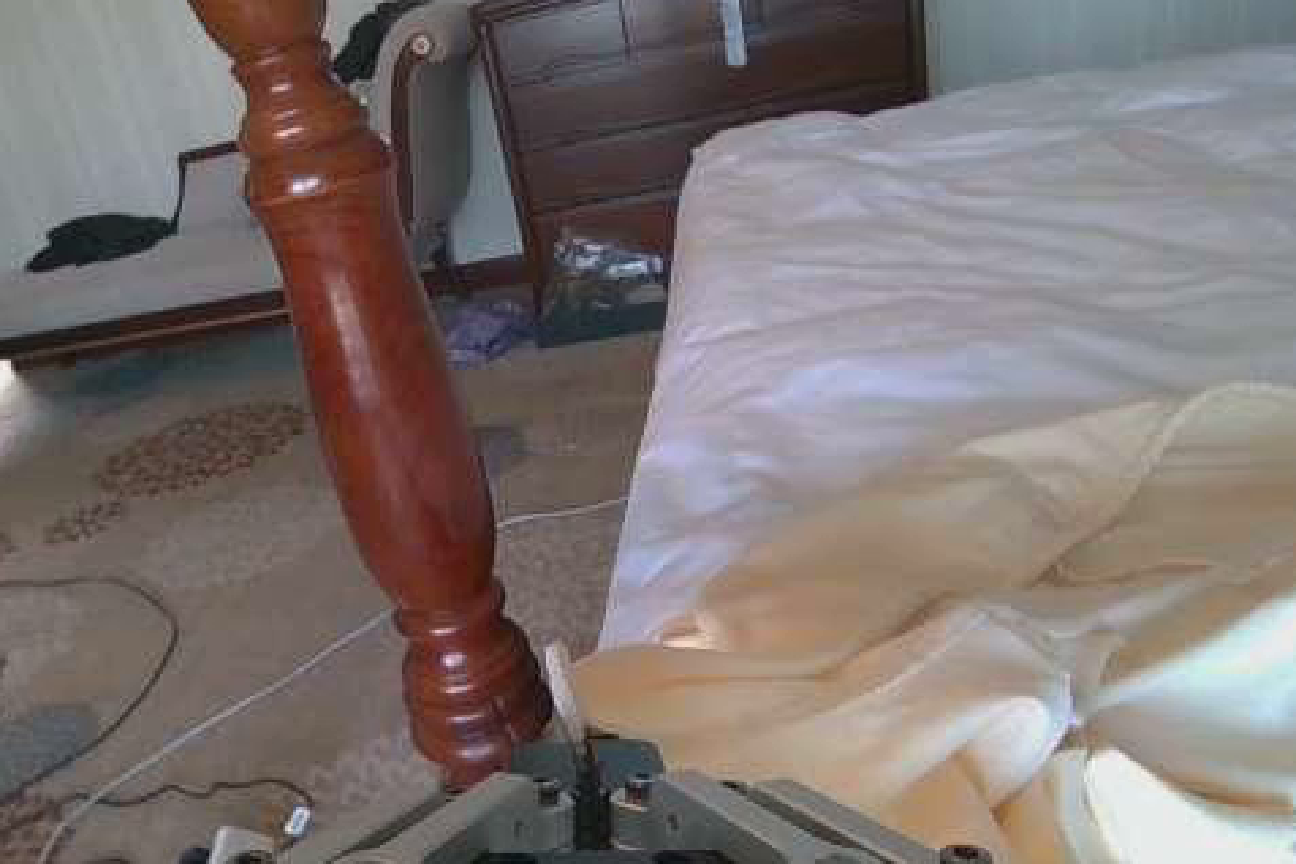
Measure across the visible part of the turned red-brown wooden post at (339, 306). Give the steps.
Physical size ≈ 7.8 cm
Endpoints: (292, 321), (419, 281)
Size in pixels = √((419 − 292)² + (321 − 281)²) = 133 px
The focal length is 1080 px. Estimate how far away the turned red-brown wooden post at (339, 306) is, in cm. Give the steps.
Distance = focal length × physical size / size in pixels = 1080 × 7.8 / 133 = 63.3 cm
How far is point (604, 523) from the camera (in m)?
2.004
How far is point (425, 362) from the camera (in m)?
0.657
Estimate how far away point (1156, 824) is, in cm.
26.9
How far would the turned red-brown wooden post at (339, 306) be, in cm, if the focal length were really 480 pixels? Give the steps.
Distance = focal length × physical size / size in pixels = 480 × 7.8 / 133 = 28.2 cm
